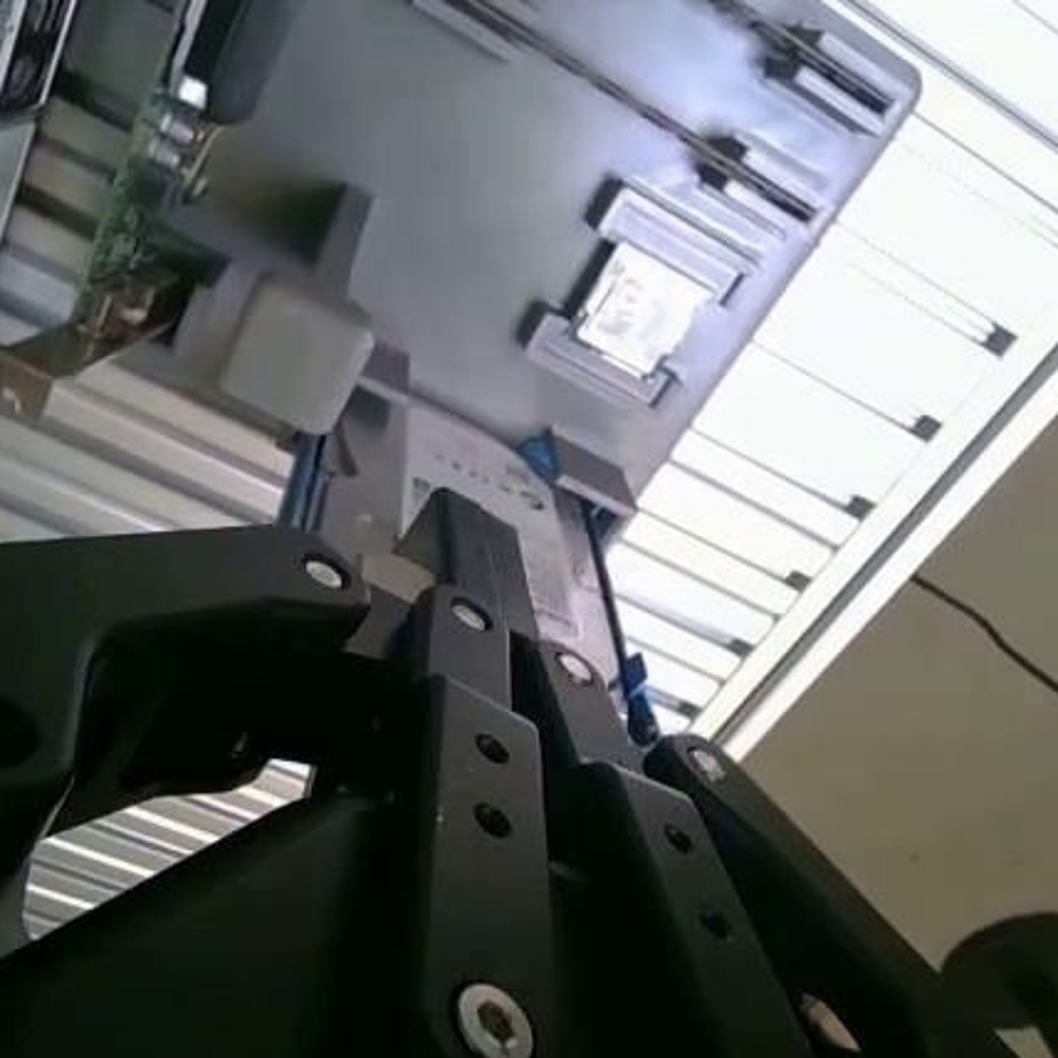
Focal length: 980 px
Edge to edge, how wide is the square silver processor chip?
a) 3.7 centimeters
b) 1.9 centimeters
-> a)
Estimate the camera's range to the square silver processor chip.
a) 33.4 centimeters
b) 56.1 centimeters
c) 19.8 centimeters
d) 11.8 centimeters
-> a)
